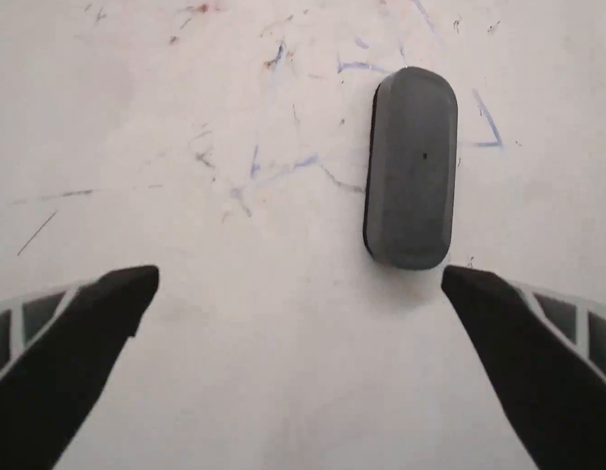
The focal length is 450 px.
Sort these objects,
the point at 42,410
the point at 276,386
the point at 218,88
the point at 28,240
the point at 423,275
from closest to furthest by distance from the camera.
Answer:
the point at 42,410, the point at 28,240, the point at 218,88, the point at 276,386, the point at 423,275

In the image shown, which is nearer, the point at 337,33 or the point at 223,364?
the point at 223,364

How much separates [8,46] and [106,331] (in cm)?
16.0

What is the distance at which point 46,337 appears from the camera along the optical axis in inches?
3.00

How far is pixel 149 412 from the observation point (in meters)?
0.219

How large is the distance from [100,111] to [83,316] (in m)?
0.144

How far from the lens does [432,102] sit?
266 millimetres

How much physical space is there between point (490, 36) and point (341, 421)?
300mm

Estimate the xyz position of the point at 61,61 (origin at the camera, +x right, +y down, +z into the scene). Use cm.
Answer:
(-11.3, -7.8, 18.9)

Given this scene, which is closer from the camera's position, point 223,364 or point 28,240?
point 28,240

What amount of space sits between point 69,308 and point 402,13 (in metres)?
0.283

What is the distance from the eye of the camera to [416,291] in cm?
29.8

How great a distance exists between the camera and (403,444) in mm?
297

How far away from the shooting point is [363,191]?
0.274m

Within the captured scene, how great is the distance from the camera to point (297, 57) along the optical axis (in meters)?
0.247

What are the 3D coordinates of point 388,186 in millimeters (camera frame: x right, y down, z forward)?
(50, -27, 256)

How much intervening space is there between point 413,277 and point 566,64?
0.874 feet

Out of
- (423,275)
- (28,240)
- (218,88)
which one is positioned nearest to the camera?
(28,240)

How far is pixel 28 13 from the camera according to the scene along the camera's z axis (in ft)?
0.588

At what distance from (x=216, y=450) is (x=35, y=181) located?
161 mm

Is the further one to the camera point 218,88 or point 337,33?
point 337,33

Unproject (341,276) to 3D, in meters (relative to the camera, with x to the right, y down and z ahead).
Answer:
(0.023, 0.025, 0.269)

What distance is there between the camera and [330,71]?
25.9cm
